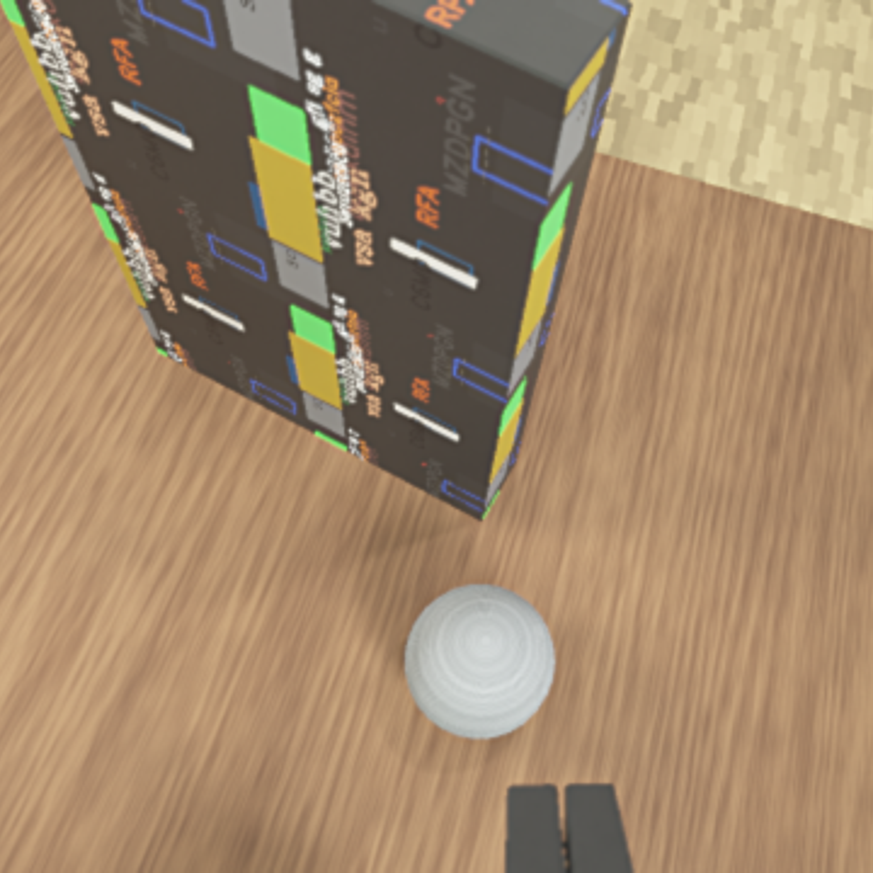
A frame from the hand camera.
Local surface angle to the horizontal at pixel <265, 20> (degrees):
90 degrees
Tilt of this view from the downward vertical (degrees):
27 degrees
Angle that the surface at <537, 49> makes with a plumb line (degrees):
90 degrees
